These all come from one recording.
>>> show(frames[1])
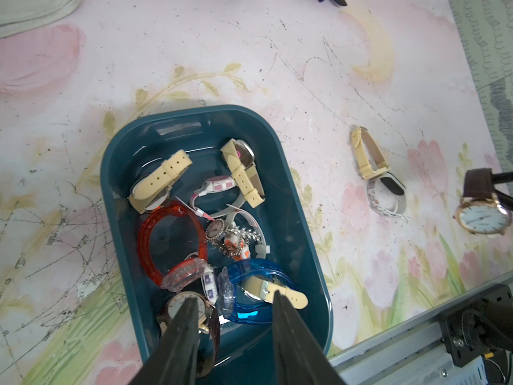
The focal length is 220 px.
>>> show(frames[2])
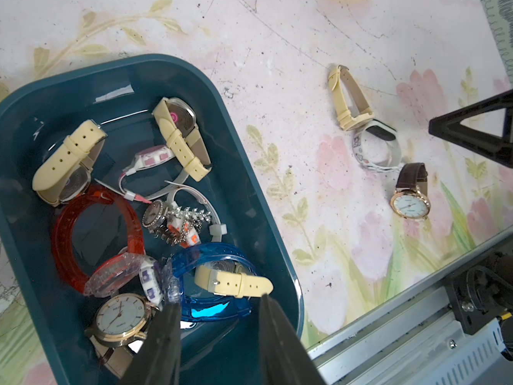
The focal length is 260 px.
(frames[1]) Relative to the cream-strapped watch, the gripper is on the right.
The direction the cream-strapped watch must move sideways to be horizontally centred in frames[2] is right.
